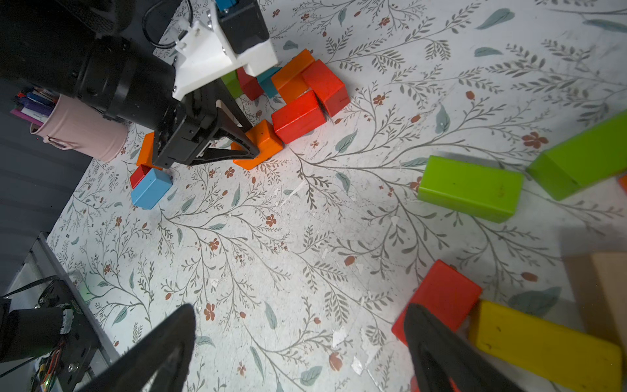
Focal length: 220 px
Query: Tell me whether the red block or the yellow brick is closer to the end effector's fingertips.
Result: the red block
